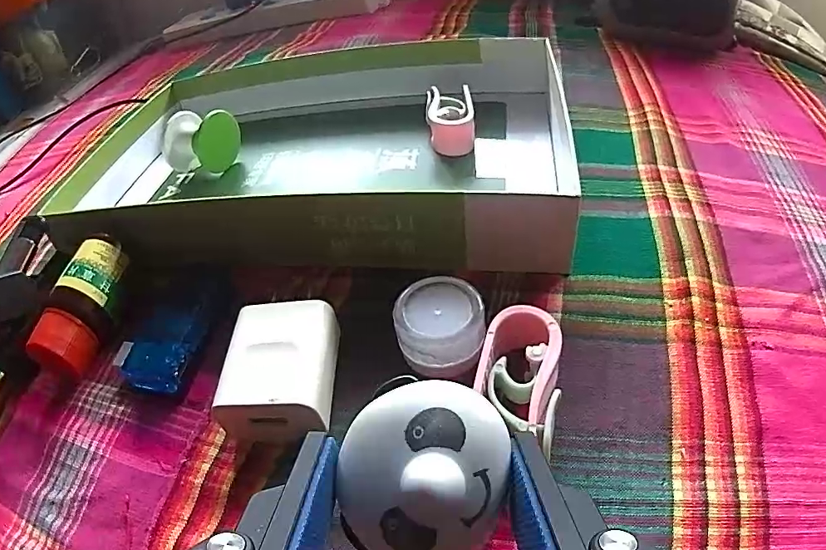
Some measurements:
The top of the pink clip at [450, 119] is 2.2 centimeters above the table.
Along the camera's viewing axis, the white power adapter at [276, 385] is 13.7 centimeters out.
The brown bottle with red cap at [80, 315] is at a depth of 16.6 centimeters.
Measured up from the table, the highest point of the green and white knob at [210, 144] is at 3.3 centimeters.
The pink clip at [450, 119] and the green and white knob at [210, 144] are 12.3 centimeters apart.
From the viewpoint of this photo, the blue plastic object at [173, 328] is 16.8 centimeters away.
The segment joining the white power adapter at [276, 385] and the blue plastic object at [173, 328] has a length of 5.8 centimeters.
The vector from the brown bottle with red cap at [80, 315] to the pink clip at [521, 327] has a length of 16.0 centimeters.
